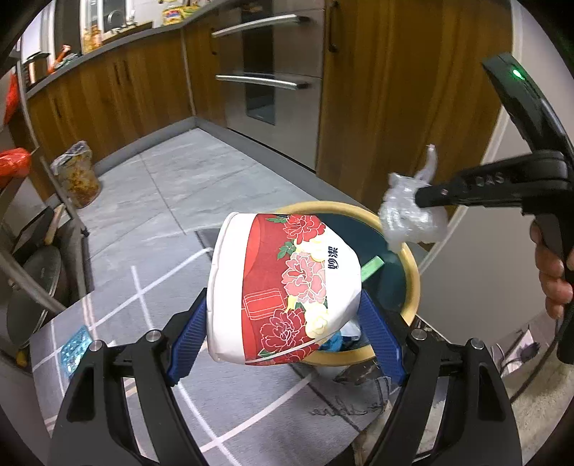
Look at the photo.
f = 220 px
Which is nearest the camera out of the red floral tissue pack at (x=283, y=293) and the yellow-rimmed trash bin at (x=412, y=286)? Answer: the red floral tissue pack
I want to know how far the red floral tissue pack at (x=283, y=293) is from the yellow-rimmed trash bin at (x=412, y=286). Answer: 239 millimetres
Where along the depth axis is the grey rug at (x=233, y=412), counting from the camera? Answer: 189 millimetres
